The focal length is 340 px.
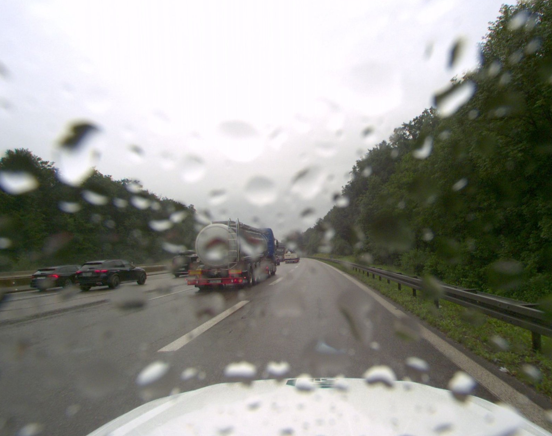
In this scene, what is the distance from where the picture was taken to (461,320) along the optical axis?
6.18 meters

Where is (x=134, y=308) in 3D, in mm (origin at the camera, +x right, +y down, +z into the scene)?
(-4313, 2783, 10685)

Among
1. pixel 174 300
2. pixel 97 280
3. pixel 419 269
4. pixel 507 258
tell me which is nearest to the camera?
pixel 174 300

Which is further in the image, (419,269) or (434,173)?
(419,269)

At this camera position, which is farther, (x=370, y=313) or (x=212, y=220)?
(x=212, y=220)

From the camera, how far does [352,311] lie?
839 centimetres

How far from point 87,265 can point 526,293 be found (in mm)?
20130

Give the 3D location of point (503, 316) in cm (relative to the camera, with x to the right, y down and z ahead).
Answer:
(331, 141, 450)

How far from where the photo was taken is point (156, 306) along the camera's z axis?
1094 cm

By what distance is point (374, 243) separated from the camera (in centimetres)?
4266

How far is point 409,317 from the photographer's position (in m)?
7.21

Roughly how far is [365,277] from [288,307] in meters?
10.4

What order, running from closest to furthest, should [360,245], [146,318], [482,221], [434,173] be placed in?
[146,318], [482,221], [434,173], [360,245]

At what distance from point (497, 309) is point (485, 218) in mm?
11605

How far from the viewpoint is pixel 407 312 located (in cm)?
787

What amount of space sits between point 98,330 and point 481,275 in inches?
655

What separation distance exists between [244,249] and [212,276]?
220cm

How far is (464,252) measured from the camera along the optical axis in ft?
55.9

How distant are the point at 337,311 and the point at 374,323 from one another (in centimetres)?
173

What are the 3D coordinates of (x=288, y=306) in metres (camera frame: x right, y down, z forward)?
(0.37, 2.54, 9.62)

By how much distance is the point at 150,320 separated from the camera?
8390mm

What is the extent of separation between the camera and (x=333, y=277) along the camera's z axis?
68.7 ft

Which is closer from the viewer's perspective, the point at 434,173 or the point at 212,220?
the point at 212,220
